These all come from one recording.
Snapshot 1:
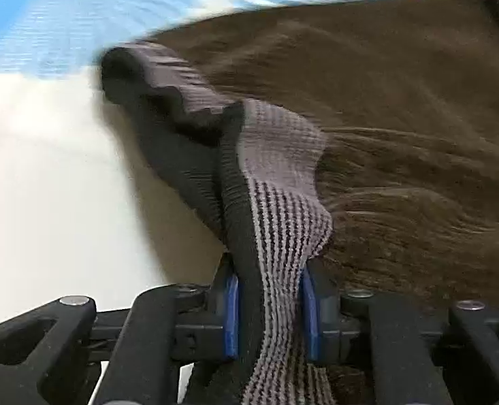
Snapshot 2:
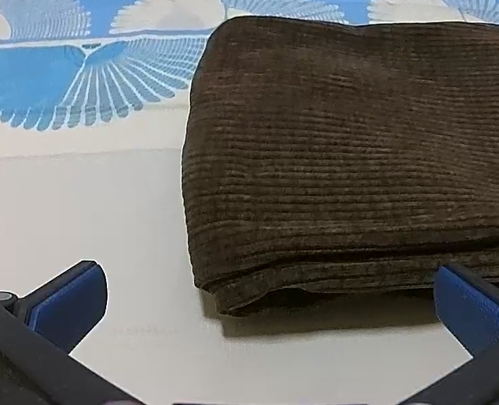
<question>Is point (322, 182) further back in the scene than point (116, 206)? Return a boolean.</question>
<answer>False</answer>
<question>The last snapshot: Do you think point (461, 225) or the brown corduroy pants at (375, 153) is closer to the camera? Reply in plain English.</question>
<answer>Of the brown corduroy pants at (375, 153) and point (461, 225), the one nearer the lens is point (461, 225).</answer>
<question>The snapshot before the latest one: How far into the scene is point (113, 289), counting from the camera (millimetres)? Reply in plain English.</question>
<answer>The distance between the lens and point (113, 289) is 286 millimetres.</answer>
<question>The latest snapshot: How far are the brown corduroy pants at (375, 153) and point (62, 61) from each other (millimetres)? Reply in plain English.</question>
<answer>Between the brown corduroy pants at (375, 153) and point (62, 61), the distance is 357 millimetres.</answer>
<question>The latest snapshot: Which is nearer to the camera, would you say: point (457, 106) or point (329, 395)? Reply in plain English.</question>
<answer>Of point (457, 106) and point (329, 395), the shallower in depth is point (329, 395).</answer>
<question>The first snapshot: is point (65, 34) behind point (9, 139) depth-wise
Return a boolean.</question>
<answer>True</answer>
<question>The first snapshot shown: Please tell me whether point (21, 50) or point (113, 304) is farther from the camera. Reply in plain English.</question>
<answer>Given point (21, 50) and point (113, 304), the farther one from the lens is point (21, 50).</answer>
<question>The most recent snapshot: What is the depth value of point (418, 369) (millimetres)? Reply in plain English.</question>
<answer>Looking through the camera, point (418, 369) is about 271 millimetres away.</answer>
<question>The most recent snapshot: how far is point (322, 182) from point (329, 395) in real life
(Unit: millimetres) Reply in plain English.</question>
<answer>Point (322, 182) lies at a distance from point (329, 395) of about 124 millimetres.</answer>
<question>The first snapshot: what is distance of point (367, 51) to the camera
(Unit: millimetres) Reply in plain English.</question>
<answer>The estimated depth of point (367, 51) from the camera is 397 millimetres.</answer>
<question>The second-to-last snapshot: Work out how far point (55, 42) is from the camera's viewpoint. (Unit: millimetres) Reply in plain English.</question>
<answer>Seen from the camera, point (55, 42) lies at a depth of 380 millimetres.</answer>
